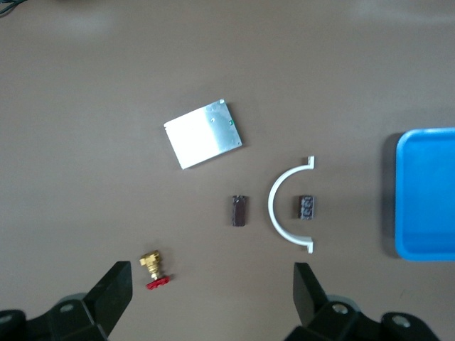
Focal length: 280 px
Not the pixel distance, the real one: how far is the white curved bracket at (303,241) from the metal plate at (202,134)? About 30.0 centimetres.
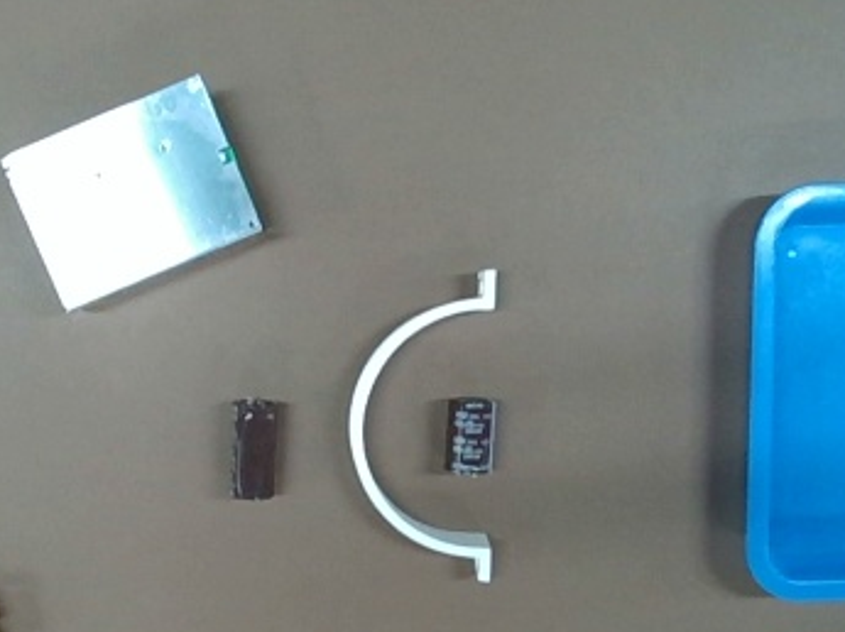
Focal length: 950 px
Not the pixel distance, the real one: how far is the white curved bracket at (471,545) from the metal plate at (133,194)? About 30.5 centimetres.
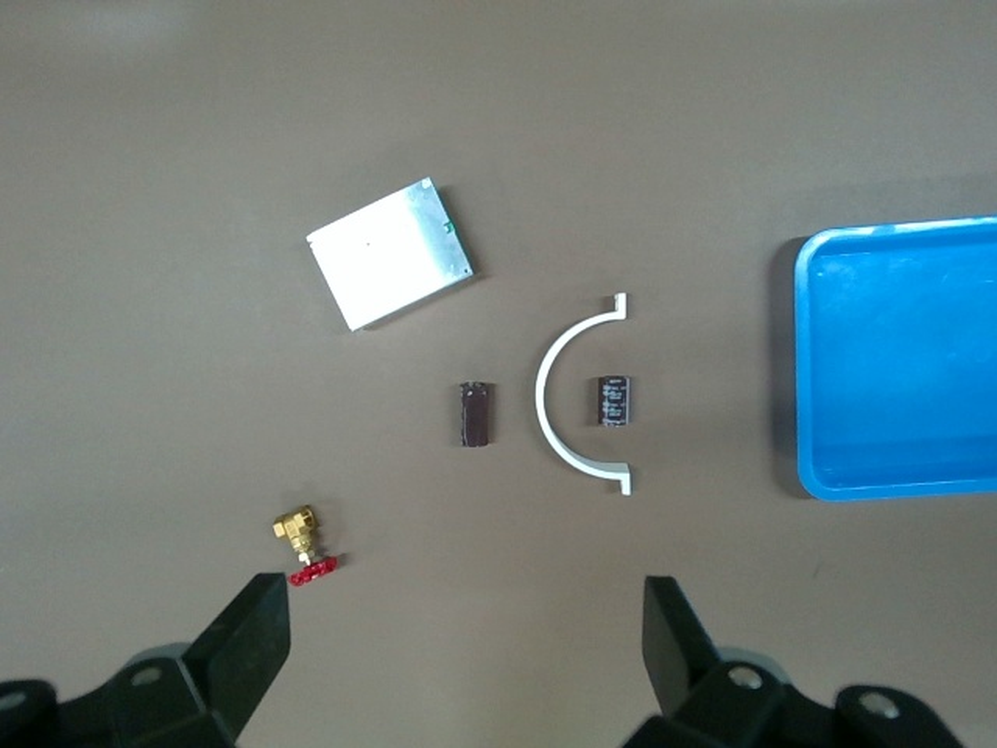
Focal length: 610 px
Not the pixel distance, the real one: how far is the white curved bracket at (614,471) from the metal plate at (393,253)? About 30.2 centimetres.
